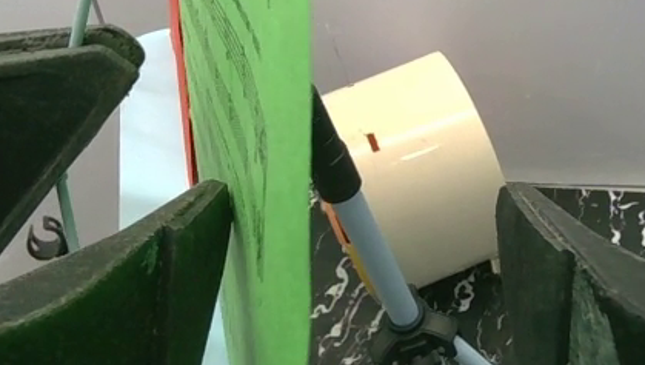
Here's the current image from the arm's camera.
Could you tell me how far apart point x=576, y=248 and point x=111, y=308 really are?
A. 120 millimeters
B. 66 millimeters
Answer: B. 66 millimeters
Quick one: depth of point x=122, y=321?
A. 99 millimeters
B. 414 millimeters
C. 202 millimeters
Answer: A. 99 millimeters
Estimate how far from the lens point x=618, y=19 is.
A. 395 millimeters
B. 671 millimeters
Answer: B. 671 millimeters
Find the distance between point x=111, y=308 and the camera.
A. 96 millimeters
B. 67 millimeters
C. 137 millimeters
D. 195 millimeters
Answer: A. 96 millimeters
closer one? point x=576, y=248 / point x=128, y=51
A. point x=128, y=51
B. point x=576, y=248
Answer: B. point x=576, y=248
